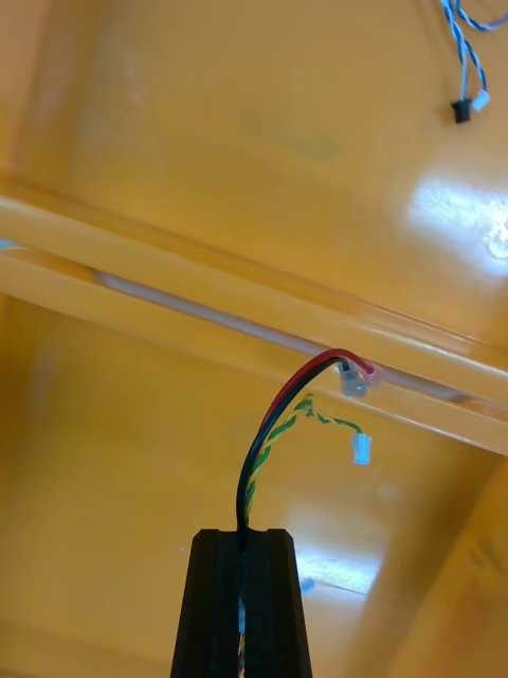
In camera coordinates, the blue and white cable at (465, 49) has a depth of 8 inches.
